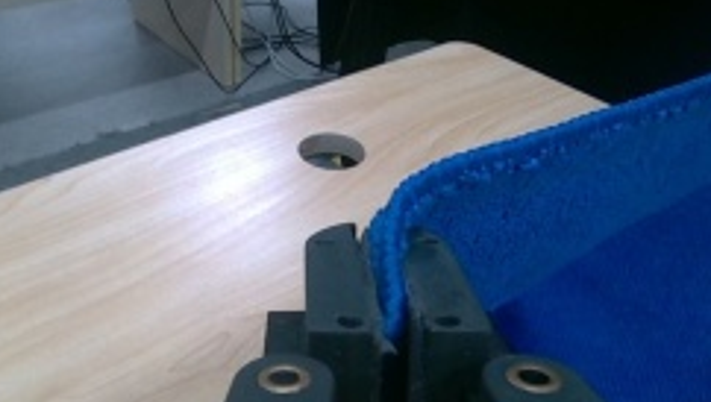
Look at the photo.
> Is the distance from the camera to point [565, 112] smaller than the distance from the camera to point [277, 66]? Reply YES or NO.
YES.
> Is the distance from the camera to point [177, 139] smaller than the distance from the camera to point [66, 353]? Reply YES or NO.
NO.
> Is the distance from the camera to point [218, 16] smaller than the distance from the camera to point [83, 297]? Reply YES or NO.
NO.
